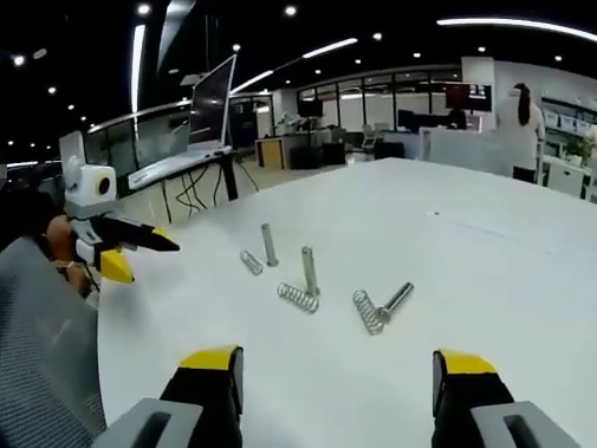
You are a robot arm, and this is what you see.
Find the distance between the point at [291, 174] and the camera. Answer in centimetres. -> 488.2
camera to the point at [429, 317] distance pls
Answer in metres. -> 0.206
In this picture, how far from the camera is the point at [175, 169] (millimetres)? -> 507
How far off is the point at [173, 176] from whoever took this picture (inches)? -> 20.2
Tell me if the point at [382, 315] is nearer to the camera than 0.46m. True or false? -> true
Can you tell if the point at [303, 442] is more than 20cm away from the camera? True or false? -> false
